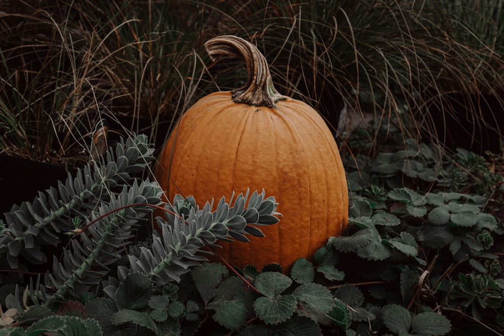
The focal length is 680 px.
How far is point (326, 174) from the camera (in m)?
0.876
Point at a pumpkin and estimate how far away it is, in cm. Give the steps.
Position in the image: (259, 160)
Endpoints: (206, 42), (319, 245)
Size in pixels = sqrt((319 - 206)^2 + (245 - 42)^2) = 232 px
Real size ≈ 29.3 cm
Distance from the camera = focal length * real size / size in pixels = 680 * 29.3 / 232 = 85.9 cm
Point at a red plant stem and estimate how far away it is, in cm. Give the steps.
Position in the image: (124, 207)
Endpoints: (72, 230), (180, 216)
Size in pixels = sqrt((180 - 72)^2 + (230 - 216)^2) = 109 px
Real size ≈ 11.4 cm
Distance from the camera = focal length * real size / size in pixels = 680 * 11.4 / 109 = 71.1 cm
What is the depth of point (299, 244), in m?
0.867
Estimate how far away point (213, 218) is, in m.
0.725
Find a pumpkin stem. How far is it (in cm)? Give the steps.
Position in the image: (255, 70)
Endpoints: (221, 36), (274, 106)
Size in pixels = sqrt((274 - 221)^2 + (106 - 36)^2) = 88 px
Real size ≈ 11.3 cm
Distance from the camera = focal length * real size / size in pixels = 680 * 11.3 / 88 = 87.3 cm
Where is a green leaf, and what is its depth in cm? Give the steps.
Position in the image: (352, 240)
Endpoints: (332, 245), (373, 235)
Size in pixels = sqrt((373 - 332)^2 + (245 - 235)^2) = 42 px
Real size ≈ 5.2 cm
Distance from the camera = focal length * real size / size in pixels = 680 * 5.2 / 42 = 84.2 cm
